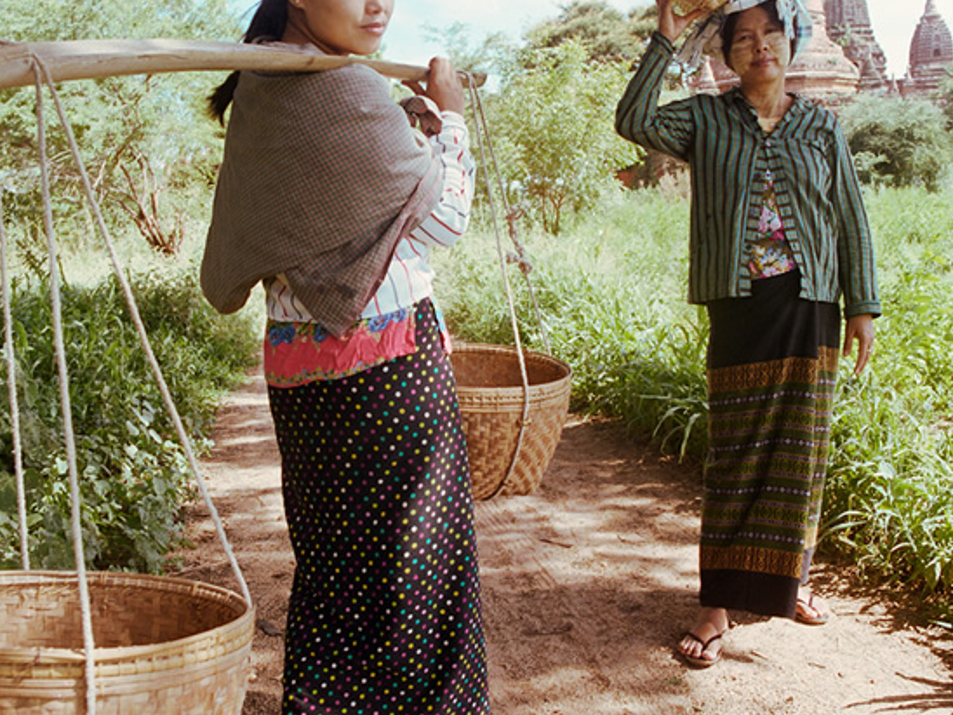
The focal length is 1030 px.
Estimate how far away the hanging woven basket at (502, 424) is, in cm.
250.2
